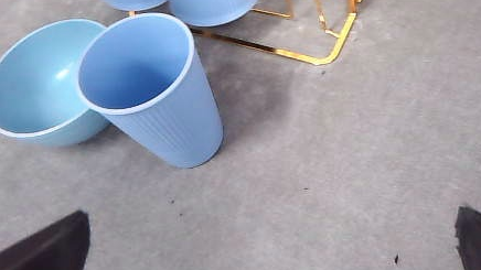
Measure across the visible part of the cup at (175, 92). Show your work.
True size ≈ 11.2 cm
Edge pixels: (99, 37), (222, 127)
Size in pixels = √((222 - 99)² + (127 - 37)²) = 152 px
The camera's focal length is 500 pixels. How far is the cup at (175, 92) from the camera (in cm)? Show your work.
Depth = focal length × true size / size in pixels = 500 × 11.2 / 152 = 36.8 cm
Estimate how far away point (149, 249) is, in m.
0.370
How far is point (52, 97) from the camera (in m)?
0.458
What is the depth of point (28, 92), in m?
0.449
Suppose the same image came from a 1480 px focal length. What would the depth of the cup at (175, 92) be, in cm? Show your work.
Depth = focal length × true size / size in pixels = 1480 × 11.2 / 152 = 109.1 cm
